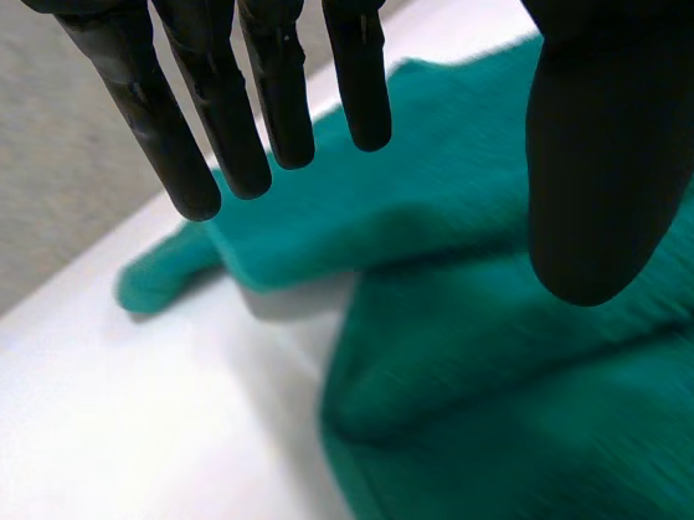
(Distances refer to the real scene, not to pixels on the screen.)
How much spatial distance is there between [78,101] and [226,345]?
47.2 cm

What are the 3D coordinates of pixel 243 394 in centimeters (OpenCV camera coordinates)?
(-4.7, 6.2, 22.5)

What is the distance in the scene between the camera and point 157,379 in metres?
0.274

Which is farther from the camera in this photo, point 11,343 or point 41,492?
point 11,343

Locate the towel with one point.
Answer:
(515, 426)

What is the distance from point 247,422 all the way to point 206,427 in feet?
0.075

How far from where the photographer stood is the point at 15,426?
32.6 cm

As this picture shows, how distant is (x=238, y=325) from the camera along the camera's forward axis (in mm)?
270

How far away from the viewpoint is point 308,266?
234mm

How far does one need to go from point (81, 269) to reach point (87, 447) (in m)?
0.359

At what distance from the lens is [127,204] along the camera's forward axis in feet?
2.089

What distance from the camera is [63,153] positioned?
0.589m

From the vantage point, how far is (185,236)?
0.322 metres

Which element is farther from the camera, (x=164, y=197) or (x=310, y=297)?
(x=164, y=197)

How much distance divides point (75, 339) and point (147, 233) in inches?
6.34

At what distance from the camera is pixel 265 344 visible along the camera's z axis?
0.245 metres

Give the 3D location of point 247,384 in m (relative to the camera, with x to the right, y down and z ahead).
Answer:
(-0.046, 0.058, 0.229)

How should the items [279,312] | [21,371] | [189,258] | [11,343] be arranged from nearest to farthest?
[279,312] < [189,258] < [21,371] < [11,343]
